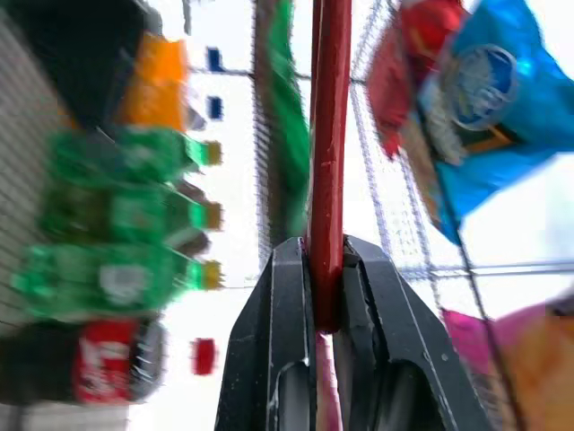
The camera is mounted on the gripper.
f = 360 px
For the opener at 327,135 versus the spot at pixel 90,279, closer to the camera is the opener at 327,135.
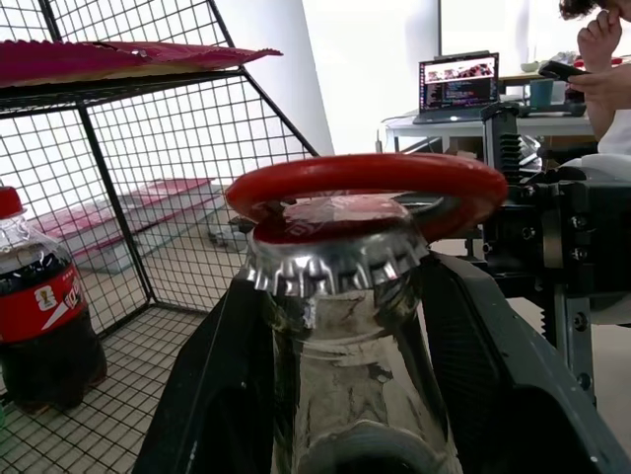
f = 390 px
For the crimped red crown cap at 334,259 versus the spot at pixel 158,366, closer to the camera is the crimped red crown cap at 334,259.
